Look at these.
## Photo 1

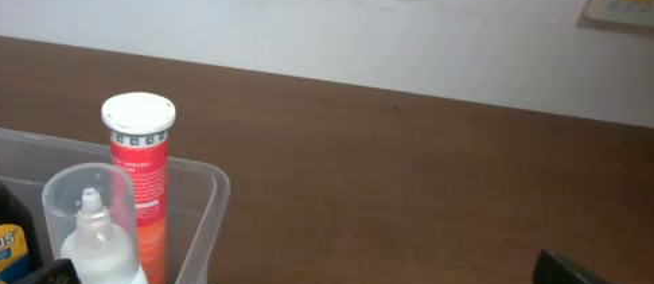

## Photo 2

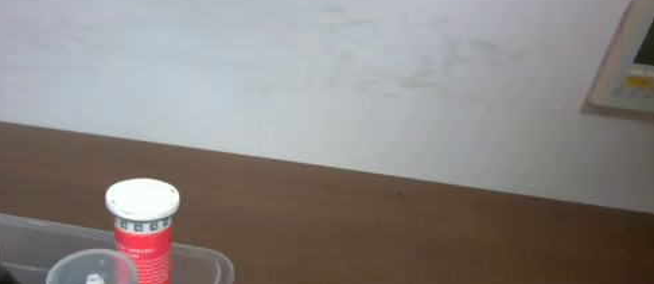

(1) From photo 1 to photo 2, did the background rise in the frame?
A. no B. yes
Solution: A.
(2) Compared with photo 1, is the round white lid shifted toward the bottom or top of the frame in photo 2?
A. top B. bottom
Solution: B.
